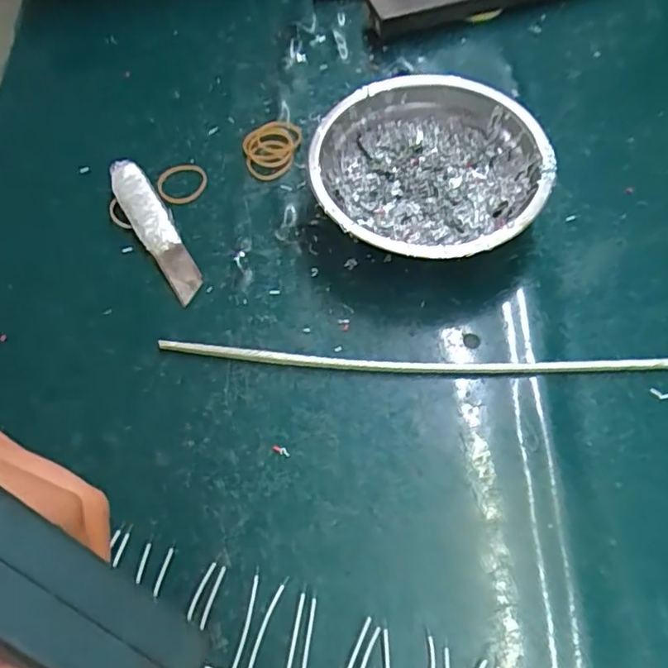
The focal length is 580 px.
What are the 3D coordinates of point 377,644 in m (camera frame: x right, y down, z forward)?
(0.018, 0.127, 0.239)

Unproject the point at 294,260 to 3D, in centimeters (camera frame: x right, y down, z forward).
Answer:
(-2.3, -4.2, 33.5)

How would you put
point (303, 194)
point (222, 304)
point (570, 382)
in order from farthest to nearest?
point (303, 194) > point (222, 304) > point (570, 382)

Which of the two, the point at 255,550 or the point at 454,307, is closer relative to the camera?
the point at 255,550

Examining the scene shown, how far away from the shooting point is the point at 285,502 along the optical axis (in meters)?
0.273

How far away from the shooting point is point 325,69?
1.330ft

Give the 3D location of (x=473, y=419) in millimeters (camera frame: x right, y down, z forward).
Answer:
(68, 42, 283)

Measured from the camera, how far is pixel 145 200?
1.149 feet

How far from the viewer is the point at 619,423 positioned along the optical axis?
27.7cm

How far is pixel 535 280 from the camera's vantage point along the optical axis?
12.53 inches

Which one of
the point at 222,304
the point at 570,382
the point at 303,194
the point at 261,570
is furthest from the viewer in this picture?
the point at 303,194

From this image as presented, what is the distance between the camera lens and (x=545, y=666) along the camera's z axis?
0.763 ft

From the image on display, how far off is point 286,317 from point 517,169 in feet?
0.501

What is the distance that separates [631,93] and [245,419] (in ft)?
1.034

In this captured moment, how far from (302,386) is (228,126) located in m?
0.197

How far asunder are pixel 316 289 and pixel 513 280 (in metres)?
0.109

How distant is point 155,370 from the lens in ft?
1.001

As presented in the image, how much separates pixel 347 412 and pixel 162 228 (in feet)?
0.518

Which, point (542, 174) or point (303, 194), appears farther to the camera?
point (303, 194)

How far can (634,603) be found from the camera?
0.797 feet

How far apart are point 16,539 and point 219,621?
13.6 cm

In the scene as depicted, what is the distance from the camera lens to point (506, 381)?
291mm

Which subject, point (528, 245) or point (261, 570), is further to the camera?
point (528, 245)
